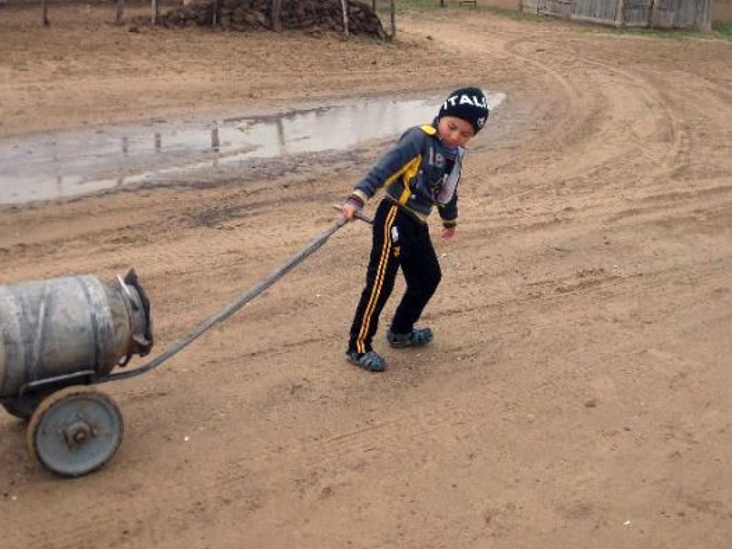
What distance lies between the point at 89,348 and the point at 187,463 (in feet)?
2.45

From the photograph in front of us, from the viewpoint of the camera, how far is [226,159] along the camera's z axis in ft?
30.6

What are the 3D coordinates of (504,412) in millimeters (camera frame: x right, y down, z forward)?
(732, 728, 4569)

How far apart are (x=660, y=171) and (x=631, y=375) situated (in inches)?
207

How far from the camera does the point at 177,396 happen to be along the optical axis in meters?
4.48

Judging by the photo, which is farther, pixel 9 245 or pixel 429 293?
pixel 9 245

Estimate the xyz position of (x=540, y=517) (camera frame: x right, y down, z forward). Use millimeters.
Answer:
(748, 1043, 3718)

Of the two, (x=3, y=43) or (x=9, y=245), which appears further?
(x=3, y=43)

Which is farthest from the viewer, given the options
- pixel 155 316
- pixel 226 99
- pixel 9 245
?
pixel 226 99

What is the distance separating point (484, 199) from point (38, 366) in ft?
18.2

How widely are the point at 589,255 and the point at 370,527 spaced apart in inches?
158

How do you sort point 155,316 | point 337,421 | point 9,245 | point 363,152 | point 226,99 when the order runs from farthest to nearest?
point 226,99 > point 363,152 > point 9,245 > point 155,316 > point 337,421

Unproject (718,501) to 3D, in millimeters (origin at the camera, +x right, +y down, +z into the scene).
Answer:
(1576, 1013, 3898)

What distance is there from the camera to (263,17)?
61.2 ft

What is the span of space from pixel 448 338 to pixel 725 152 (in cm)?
688

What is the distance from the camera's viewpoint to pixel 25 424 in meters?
4.01

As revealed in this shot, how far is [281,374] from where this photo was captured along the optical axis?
481cm

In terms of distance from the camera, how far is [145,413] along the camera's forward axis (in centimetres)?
430

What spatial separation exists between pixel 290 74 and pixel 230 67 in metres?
1.04

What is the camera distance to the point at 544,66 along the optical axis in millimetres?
17863

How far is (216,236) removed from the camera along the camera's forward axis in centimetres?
682

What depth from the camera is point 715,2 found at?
110 ft
